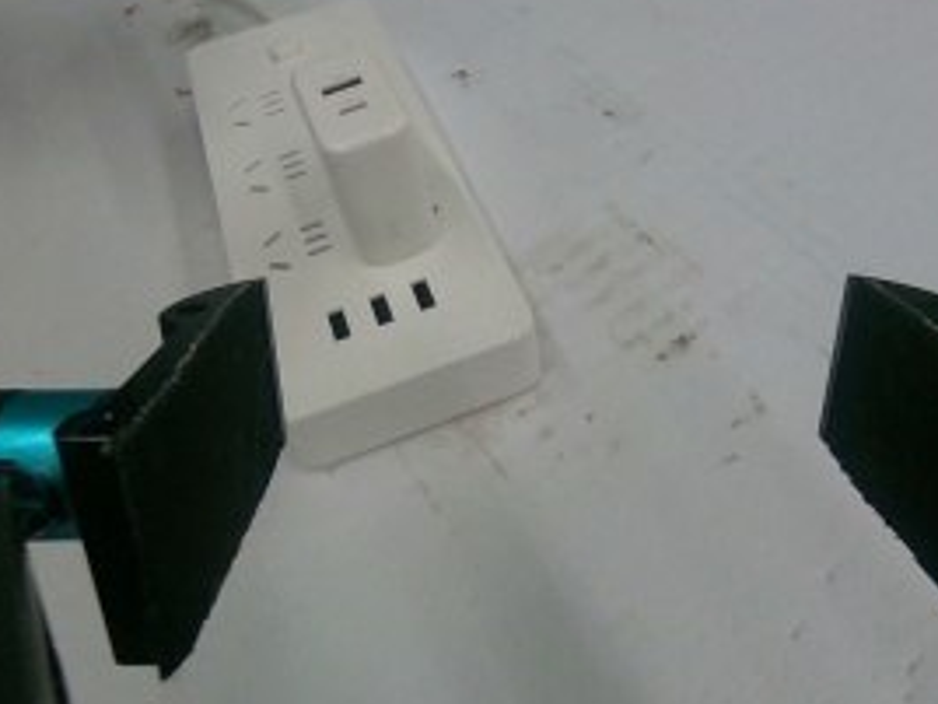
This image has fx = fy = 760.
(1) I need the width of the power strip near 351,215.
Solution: Maybe 8.5 centimetres.
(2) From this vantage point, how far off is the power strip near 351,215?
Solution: Close to 24.1 centimetres.
